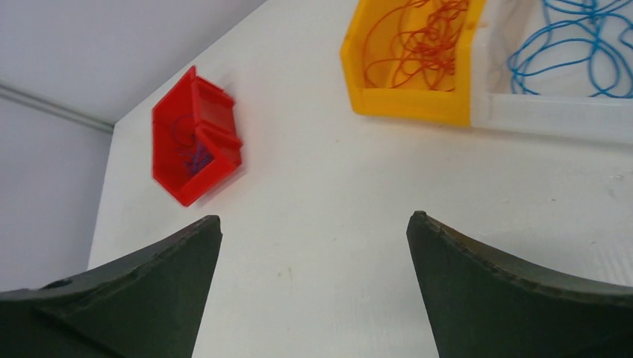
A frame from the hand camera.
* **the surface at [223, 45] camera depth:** 62 cm
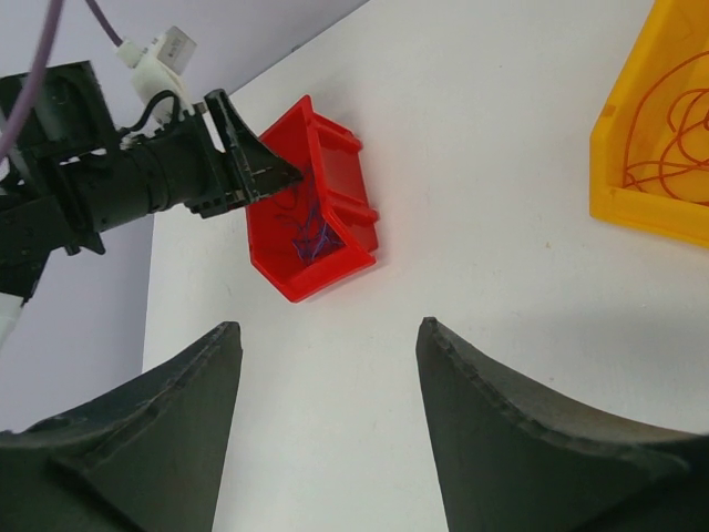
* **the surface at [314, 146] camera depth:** 46 cm
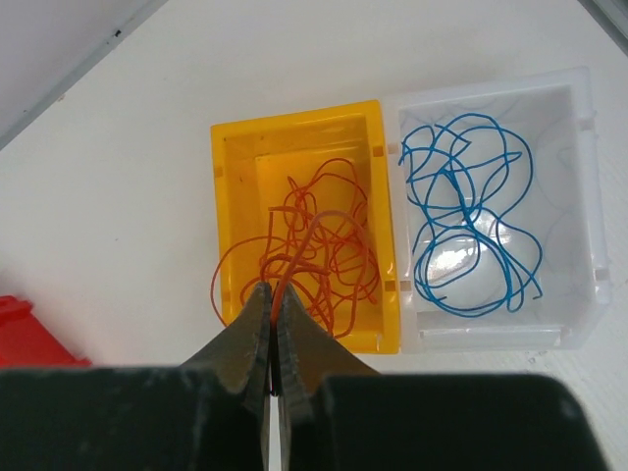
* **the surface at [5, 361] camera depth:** 33 cm
